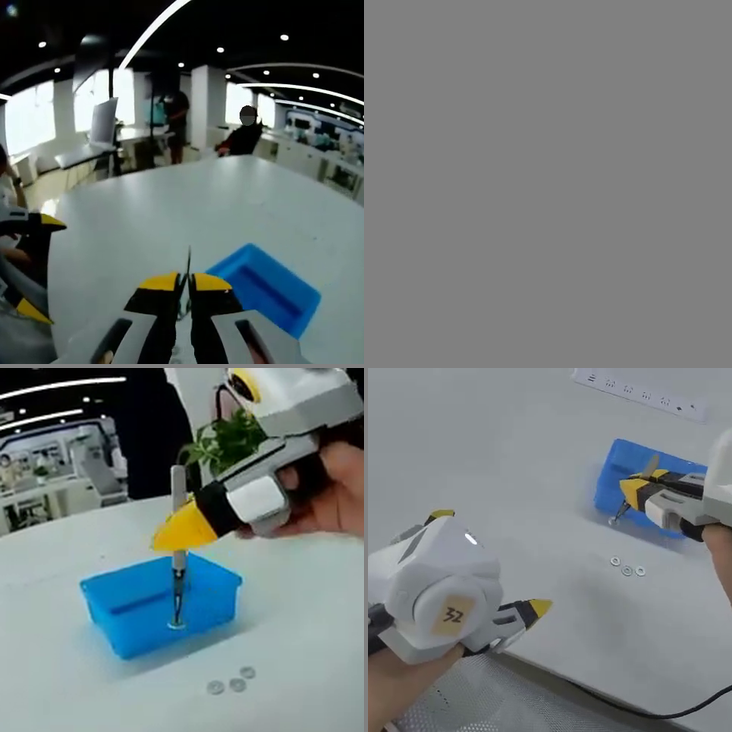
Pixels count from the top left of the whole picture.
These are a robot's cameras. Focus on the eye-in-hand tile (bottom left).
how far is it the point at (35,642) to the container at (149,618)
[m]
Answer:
0.159 meters.
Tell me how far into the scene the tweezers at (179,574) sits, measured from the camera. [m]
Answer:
0.223 meters.
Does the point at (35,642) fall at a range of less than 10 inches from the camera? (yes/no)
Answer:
No.
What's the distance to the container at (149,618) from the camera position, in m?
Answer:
0.296 meters.
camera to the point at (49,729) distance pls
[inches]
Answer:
8.0 inches.
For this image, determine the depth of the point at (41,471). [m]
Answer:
4.645 meters.
